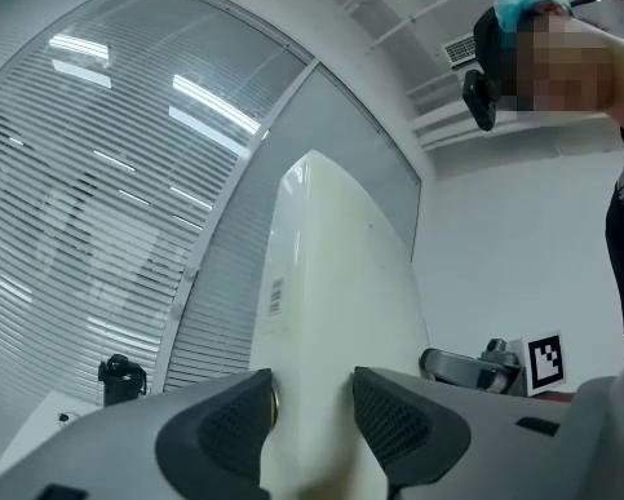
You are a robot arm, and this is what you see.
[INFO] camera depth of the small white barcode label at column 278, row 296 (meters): 0.113
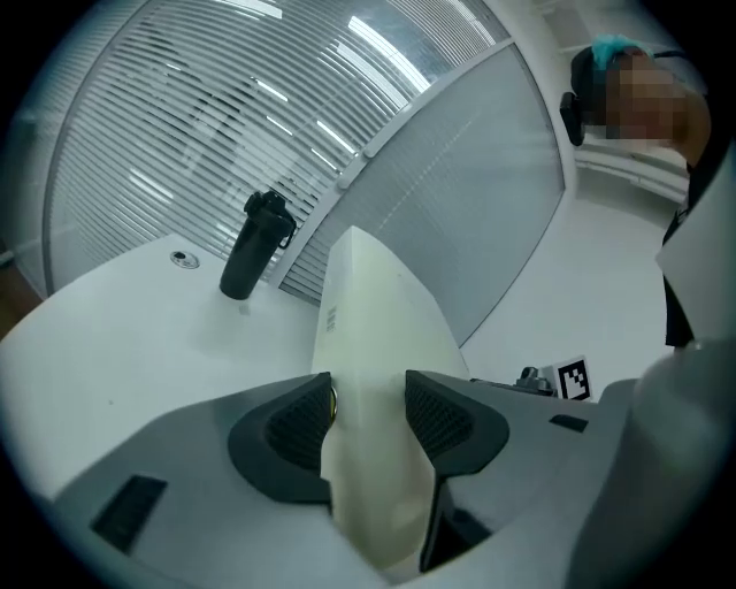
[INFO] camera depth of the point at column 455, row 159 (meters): 0.466
